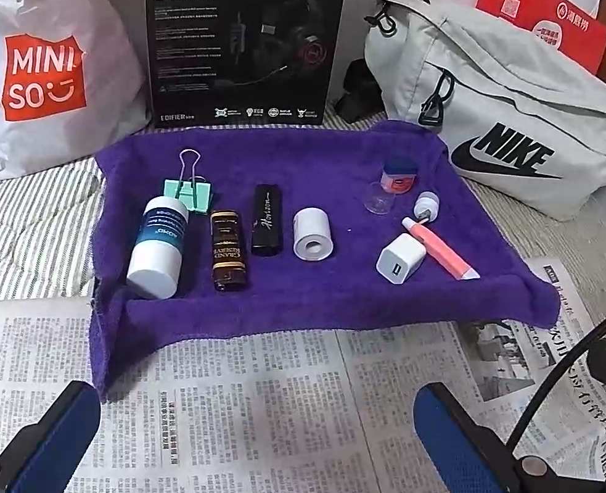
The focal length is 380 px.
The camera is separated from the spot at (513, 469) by 0.064 metres.
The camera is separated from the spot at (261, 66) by 0.395 metres.
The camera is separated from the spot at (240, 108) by 0.429 metres.
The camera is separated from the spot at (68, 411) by 0.076 metres.
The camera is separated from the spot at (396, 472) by 0.196 metres.
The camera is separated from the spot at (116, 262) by 0.234 metres.
